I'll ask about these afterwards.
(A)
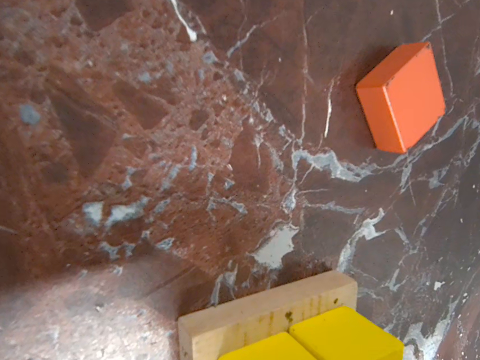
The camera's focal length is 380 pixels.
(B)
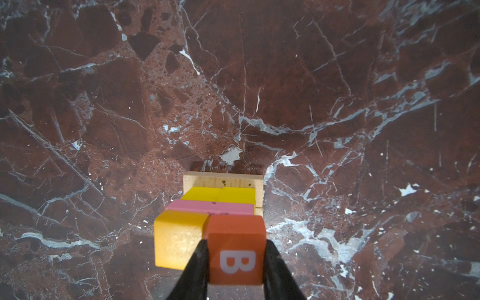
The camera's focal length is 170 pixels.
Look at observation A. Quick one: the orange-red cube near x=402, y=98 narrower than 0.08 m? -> Yes.
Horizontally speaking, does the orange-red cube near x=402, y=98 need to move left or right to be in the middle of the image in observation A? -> Left.
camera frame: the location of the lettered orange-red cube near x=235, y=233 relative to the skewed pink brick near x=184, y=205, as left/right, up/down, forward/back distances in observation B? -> Right: 0.035 m; down: 0.004 m; back: 0.032 m.
